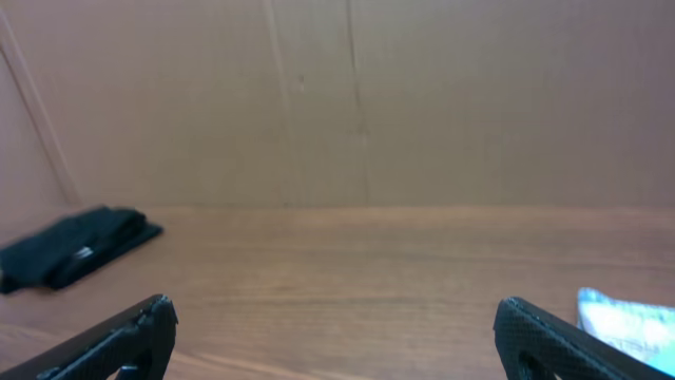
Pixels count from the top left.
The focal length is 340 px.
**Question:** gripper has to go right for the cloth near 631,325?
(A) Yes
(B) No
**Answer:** A

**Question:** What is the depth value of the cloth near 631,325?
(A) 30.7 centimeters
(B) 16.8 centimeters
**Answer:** A

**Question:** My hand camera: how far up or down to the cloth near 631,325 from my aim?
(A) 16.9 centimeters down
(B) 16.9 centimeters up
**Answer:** A

